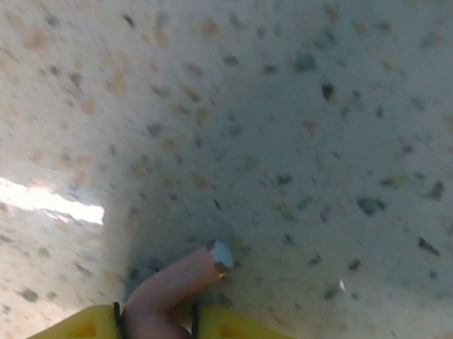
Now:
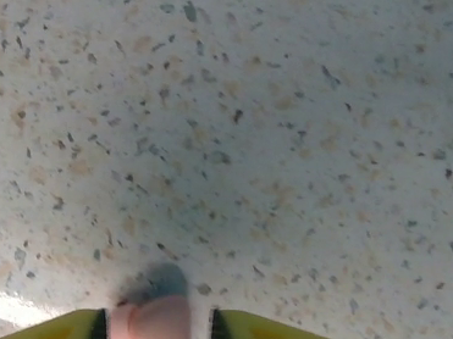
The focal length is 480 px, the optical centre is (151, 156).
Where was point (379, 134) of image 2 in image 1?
[190, 52]
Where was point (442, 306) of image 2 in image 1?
[364, 294]
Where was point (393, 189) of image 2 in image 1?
[238, 133]
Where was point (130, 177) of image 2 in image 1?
out of view
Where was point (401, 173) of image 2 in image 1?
[244, 107]
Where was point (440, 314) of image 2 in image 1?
[363, 304]
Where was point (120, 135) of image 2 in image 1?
out of view
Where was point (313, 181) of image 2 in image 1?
[113, 142]
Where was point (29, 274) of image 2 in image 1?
out of view
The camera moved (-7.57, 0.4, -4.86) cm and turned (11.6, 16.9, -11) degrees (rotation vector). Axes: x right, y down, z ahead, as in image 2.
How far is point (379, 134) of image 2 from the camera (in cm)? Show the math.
Same point in image 1: (190, 52)
Lens distortion: small
Without the rotation = (190, 52) rotated by (-11.6, -16.9, 11) degrees = (58, 146)
Shift in x = 58 - 379 = -321 px
Pixels from centre = 58 - 151 = -93 px
Depth = (focal length × move right - pixels from centre × move ahead) / shift = (480 × (-7.57) - (-93) × (-4.86)) / (-321) = (-3633.6 - 451.98) / (-321) = -4085.58 / (-321) = 12.7 cm
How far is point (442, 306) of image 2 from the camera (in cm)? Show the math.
Same point in image 1: (364, 294)
Lens distortion: small
Without the rotation = (364, 294) rotated by (-11.6, -16.9, 11) degrees = (183, 418)
Shift in x = 183 - 442 = -259 px
Pixels from centre = 183 - 151 = 32 px
Depth = (focal length × move right - pixels from centre × move ahead) / shift = (480 × (-7.57) - 32 × (-4.86)) / (-259) = (-3633.6 - (-155.52)) / (-259) = -3478.08 / (-259) = 13.4 cm
